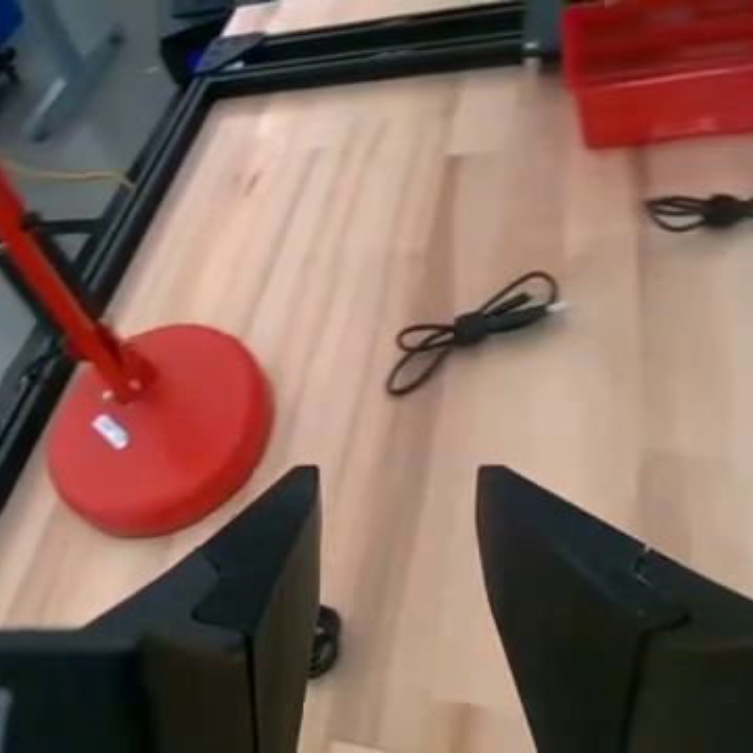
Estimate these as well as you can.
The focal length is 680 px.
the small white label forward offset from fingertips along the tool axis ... 0.296 m.
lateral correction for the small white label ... Left: 0.159 m.
